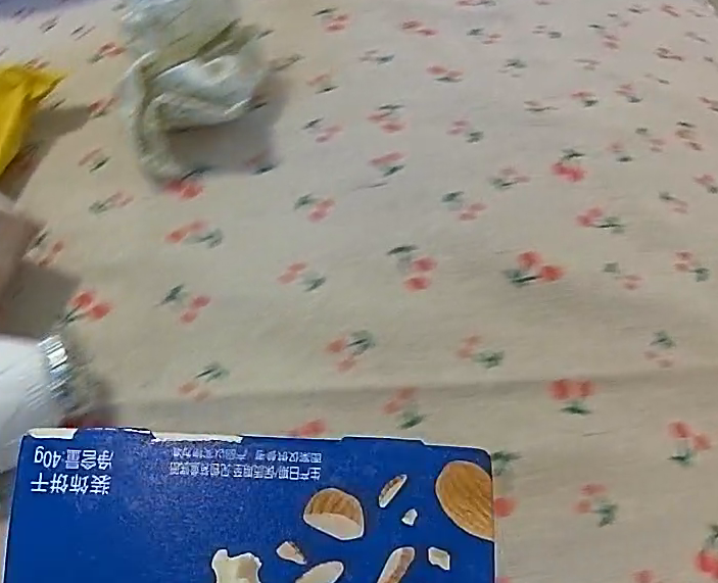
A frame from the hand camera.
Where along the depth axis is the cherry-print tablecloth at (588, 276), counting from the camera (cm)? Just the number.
21.6
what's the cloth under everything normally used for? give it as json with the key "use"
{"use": "covering a table or other surface"}
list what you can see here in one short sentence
there's a blue box with nuts pictured on it, a crumpled whitish item, part of something yellow, and a white object with a shiny silvery end, all on a patterned cloth.
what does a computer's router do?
passes data between networks
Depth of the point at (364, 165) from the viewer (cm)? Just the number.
23.9
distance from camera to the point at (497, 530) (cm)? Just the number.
16.4
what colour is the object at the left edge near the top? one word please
yellow
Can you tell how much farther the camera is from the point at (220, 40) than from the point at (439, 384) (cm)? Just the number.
5.2
